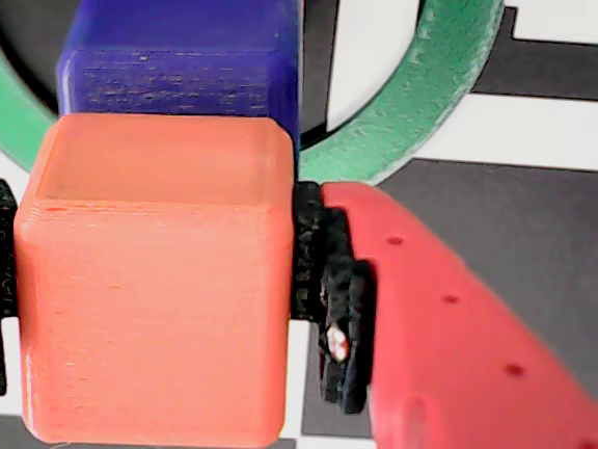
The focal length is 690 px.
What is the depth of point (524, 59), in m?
0.198
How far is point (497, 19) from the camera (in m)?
0.190
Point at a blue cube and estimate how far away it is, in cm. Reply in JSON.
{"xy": [163, 44], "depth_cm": 13.7}
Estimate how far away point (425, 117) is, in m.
0.202
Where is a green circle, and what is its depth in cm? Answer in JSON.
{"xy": [444, 59], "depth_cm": 19.6}
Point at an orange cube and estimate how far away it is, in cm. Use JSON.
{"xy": [154, 222], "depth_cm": 10.8}
